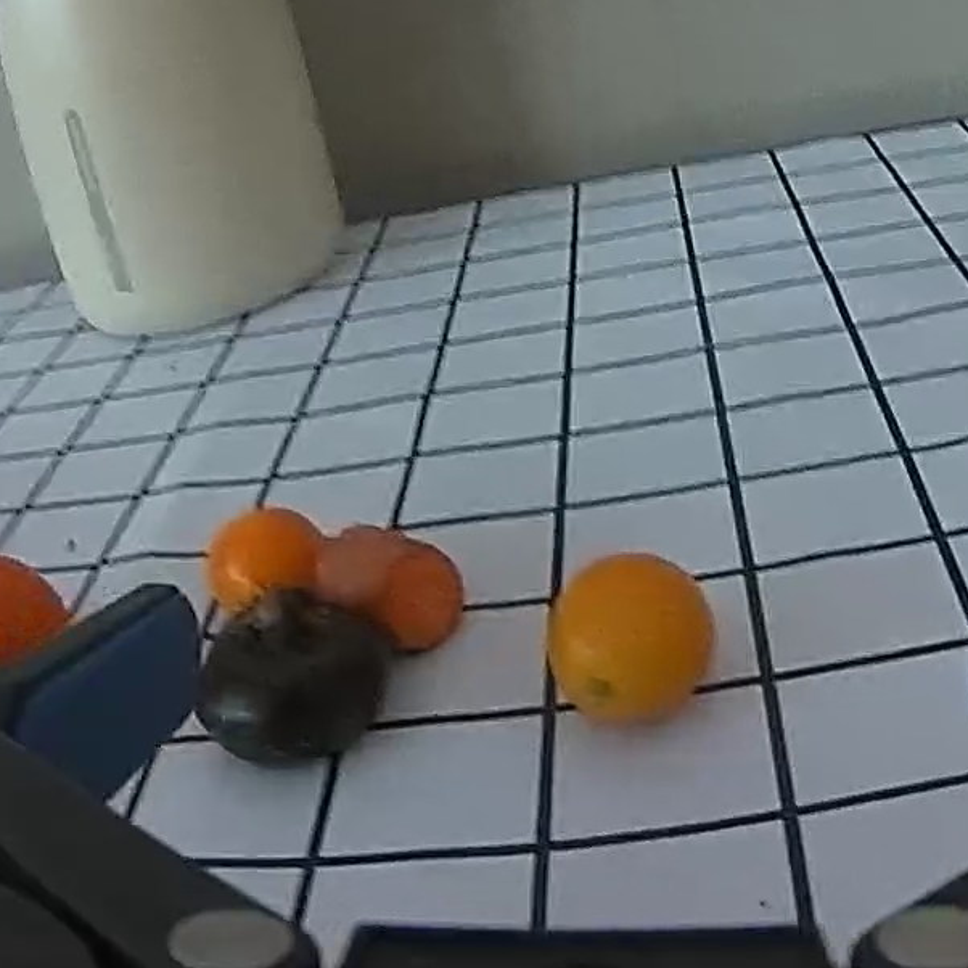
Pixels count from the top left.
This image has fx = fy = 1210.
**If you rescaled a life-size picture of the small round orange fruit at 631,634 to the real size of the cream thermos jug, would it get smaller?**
No.

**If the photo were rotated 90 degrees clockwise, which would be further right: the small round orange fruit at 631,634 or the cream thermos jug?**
The cream thermos jug.

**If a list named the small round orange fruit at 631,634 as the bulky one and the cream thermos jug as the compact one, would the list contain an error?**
Yes.

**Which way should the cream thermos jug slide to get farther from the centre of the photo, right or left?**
Left.

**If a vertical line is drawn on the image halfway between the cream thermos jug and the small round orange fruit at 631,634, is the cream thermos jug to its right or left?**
Left.

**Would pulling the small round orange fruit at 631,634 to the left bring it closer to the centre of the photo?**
Yes.

